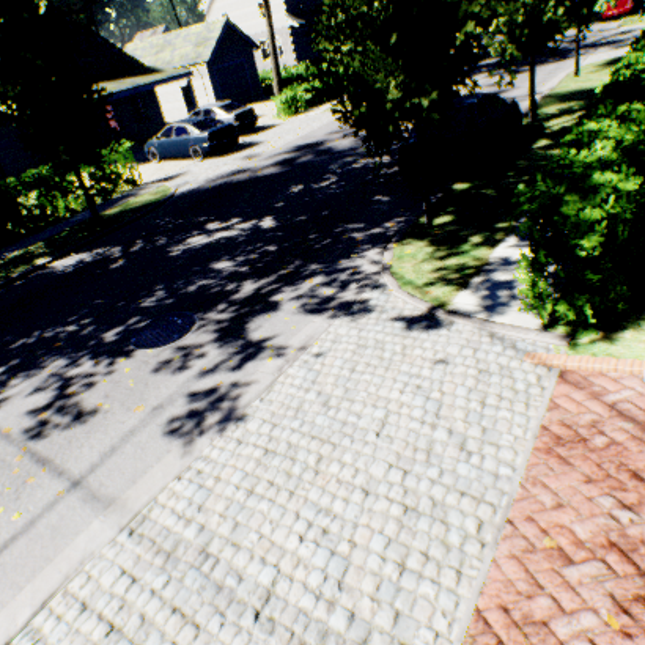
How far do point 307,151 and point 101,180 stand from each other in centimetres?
746

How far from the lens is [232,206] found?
1417 cm

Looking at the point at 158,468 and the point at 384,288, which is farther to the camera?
the point at 384,288

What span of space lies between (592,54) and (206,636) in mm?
28793

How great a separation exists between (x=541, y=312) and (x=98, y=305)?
8157 millimetres

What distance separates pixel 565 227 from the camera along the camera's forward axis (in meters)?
6.22

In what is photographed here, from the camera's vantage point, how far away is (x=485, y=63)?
28849mm

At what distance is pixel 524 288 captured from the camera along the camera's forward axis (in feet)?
22.5

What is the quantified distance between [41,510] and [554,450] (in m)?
5.45

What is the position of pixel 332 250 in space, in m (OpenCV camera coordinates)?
(0.18, -1.49, 10.16)

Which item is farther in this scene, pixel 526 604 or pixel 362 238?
pixel 362 238

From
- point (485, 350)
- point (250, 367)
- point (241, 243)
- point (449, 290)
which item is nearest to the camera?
point (485, 350)

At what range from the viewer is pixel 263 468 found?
5.51 metres

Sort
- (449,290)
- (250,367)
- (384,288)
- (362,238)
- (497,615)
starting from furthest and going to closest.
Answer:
(362,238) → (384,288) → (449,290) → (250,367) → (497,615)

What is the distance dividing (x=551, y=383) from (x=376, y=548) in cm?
280

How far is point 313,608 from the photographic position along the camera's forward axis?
420 cm

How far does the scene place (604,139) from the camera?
762 centimetres

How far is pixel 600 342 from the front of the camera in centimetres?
623

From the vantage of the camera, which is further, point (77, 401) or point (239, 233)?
point (239, 233)

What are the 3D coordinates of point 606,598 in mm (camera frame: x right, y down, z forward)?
(1993, 1929, 3826)

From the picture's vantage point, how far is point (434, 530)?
15.1 feet

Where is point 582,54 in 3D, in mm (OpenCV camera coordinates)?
(12844, -13365, 24627)

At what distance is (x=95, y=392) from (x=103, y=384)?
0.18 m
